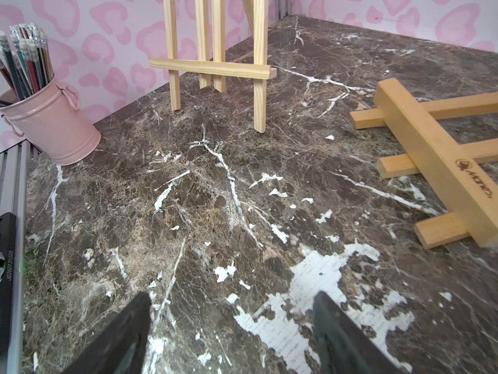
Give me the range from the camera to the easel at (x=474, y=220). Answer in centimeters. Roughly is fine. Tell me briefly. About 17cm from the camera.
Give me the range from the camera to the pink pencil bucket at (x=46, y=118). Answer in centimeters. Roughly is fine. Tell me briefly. About 33cm from the camera.
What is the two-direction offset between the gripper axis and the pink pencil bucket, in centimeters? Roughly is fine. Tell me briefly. 28cm to the left and 2cm up, then it's aligned.
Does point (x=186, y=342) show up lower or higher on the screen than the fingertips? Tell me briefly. In the image, point (x=186, y=342) appears lower than the fingertips.
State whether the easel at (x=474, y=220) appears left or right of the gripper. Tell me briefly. For the easel at (x=474, y=220), it's right.
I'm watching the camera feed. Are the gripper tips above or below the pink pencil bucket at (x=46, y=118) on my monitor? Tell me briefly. In the frame, the gripper tips are below the pink pencil bucket at (x=46, y=118).
